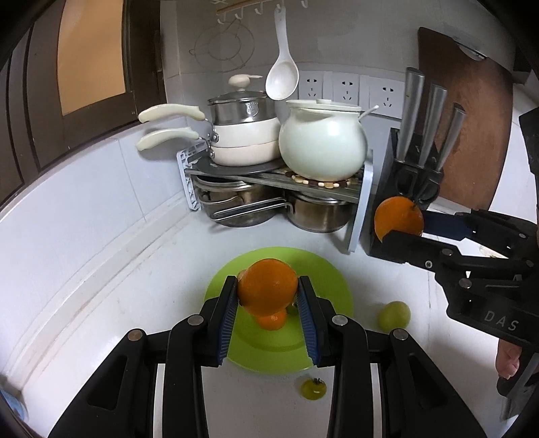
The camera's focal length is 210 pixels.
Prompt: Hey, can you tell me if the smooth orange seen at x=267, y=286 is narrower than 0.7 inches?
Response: No.

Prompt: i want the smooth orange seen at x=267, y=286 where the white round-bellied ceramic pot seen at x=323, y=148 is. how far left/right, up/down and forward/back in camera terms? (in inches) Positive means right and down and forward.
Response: (+3.2, -5.7, +6.8)

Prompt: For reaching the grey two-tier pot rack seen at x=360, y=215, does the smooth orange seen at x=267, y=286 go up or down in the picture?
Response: up

